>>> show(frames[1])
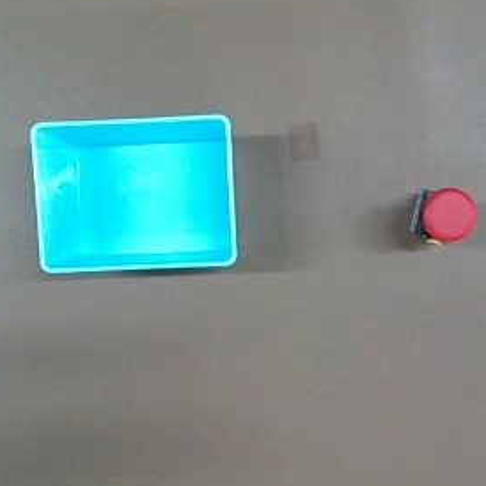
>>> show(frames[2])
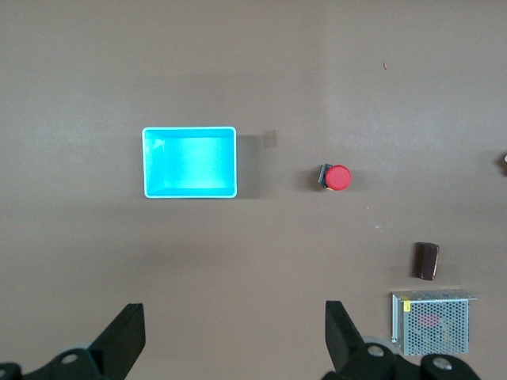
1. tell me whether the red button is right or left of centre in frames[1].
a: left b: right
b
